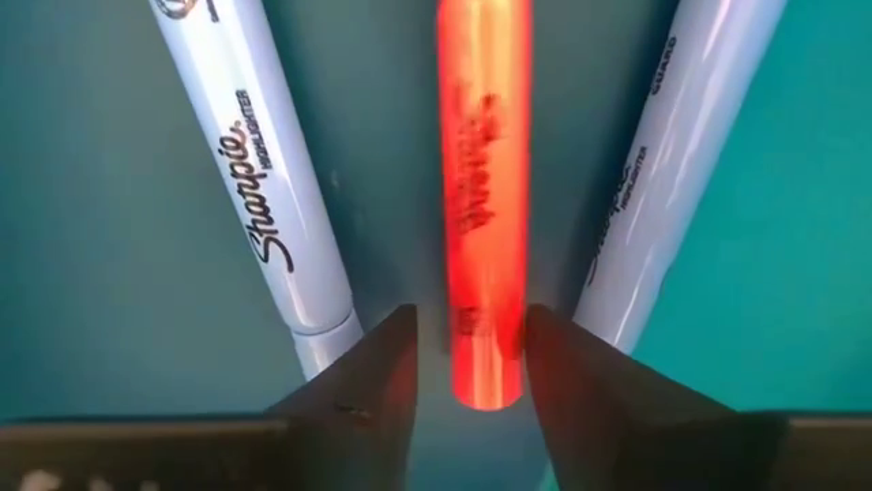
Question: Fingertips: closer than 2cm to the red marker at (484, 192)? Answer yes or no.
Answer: no

